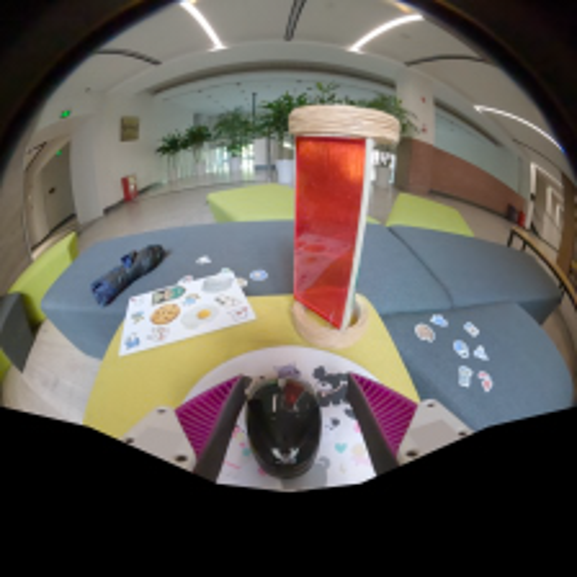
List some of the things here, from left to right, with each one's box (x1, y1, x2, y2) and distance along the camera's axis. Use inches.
1. dark blue folded umbrella: [90, 245, 165, 307]; 19.1 in
2. red fire extinguisher box: [121, 175, 139, 201]; 140.6 in
3. small sticker: [124, 332, 139, 350]; 10.2 in
4. green potted plant: [155, 131, 183, 183]; 180.2 in
5. green potted plant: [183, 124, 211, 175]; 181.5 in
6. green cushioned bench: [206, 183, 294, 222]; 39.1 in
7. green potted plant: [214, 108, 255, 173]; 188.0 in
8. green potted plant: [255, 93, 309, 185]; 113.0 in
9. red wooden hourglass: [288, 106, 399, 348]; 6.4 in
10. green cushioned bench: [386, 193, 474, 237]; 40.4 in
11. small sticker: [415, 325, 435, 343]; 13.4 in
12. small sticker: [430, 314, 448, 327]; 14.2 in
13. small sticker: [453, 340, 469, 358]; 11.9 in
14. small sticker: [459, 366, 474, 386]; 10.1 in

